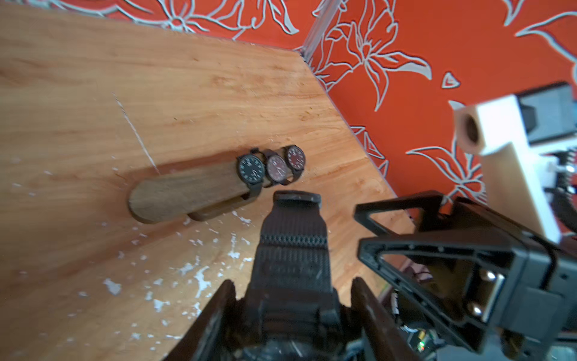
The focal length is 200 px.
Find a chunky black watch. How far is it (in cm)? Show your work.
Location: (275, 164)
Edge pixels: (273, 151), (278, 184)
Size in the image = √((278 − 273)² + (184 − 151)²) = 33 px
Real size ≈ 5.0 cm
Distance = focal length × real size ÷ size in the image = 200 × 5.0 ÷ 33 = 30.3 cm
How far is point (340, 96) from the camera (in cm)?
76.4
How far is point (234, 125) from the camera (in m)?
0.437
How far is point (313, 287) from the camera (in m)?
0.077
